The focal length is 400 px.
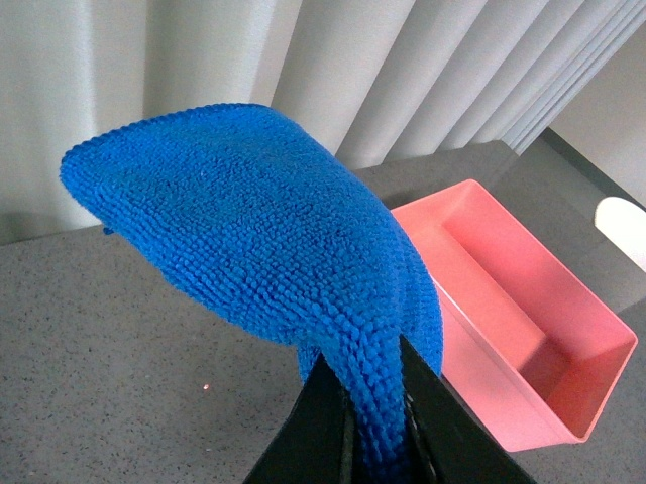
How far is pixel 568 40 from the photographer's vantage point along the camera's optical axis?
78.9 cm

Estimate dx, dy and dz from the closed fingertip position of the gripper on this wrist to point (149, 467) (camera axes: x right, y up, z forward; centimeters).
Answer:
(-15.3, -16.1, 23.1)

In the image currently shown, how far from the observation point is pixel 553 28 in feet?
2.32

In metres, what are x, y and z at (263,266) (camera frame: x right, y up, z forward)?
(-0.014, -0.004, 0.097)

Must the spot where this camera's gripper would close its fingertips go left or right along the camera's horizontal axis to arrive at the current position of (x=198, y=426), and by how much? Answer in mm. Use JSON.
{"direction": "left", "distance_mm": 123}

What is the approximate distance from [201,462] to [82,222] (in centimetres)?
30.4

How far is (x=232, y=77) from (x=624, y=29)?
893 mm

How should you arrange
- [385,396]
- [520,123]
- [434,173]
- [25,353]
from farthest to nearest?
[520,123]
[434,173]
[25,353]
[385,396]

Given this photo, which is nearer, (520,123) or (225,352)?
(225,352)

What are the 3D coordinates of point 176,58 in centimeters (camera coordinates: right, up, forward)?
(-14.5, 18.7, 39.6)

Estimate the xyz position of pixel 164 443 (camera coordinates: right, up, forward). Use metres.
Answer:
(-0.138, -0.170, 0.348)

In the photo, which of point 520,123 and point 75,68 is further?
point 520,123

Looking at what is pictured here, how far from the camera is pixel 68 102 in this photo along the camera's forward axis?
345mm

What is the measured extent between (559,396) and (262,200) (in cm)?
52.0

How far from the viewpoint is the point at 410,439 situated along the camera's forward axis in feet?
0.21

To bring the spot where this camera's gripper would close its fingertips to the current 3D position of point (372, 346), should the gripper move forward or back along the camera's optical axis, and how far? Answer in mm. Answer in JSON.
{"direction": "back", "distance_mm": 27}

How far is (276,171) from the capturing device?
14.0cm

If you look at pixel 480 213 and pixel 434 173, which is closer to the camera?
pixel 480 213

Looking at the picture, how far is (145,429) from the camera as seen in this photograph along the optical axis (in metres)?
0.35

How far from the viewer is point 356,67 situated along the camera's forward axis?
0.51m

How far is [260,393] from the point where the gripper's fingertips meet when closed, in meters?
0.34

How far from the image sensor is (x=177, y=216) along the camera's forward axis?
0.11m

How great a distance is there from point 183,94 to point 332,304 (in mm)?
418

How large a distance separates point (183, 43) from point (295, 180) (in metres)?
0.33

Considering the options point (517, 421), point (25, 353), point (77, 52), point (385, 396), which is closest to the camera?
point (385, 396)

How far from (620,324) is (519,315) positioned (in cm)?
12.4

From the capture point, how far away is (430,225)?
0.66 meters
